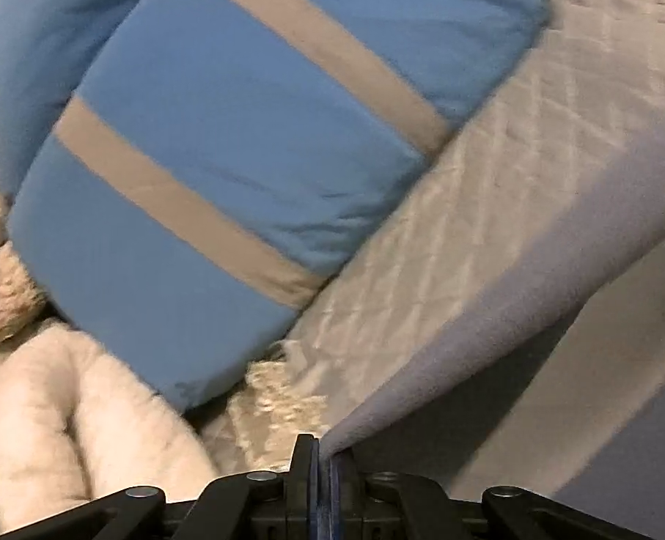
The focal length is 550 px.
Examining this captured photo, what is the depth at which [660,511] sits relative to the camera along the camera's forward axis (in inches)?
8.12

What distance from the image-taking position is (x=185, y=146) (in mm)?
490

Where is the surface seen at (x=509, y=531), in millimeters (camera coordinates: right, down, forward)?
(28, 40, 74)

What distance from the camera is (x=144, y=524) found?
0.077 m

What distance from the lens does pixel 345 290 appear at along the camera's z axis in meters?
0.541

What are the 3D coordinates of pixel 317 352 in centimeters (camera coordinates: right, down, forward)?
(-1.5, 8.0, 52.5)

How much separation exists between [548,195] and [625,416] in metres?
0.186

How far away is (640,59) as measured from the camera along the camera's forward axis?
34.5cm

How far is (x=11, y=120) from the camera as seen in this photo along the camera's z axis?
58.5 centimetres

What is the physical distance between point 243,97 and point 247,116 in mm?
19

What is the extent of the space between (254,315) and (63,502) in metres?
0.262

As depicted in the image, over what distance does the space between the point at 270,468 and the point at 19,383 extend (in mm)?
247

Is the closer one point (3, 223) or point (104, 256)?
point (104, 256)

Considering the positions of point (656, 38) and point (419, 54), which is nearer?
point (656, 38)

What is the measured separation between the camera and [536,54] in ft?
1.502

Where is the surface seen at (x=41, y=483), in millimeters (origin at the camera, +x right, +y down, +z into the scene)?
(-239, 171, 371)

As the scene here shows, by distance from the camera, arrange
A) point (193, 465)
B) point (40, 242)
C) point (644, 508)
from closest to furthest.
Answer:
point (644, 508) → point (193, 465) → point (40, 242)

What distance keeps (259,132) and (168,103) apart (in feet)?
0.306

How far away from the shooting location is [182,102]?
0.481 meters

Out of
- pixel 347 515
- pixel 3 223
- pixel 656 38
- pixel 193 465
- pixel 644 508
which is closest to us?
pixel 347 515

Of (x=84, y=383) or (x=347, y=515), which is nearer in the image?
(x=347, y=515)

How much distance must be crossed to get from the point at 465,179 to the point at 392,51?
13.4 cm

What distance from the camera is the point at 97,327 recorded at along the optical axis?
535mm
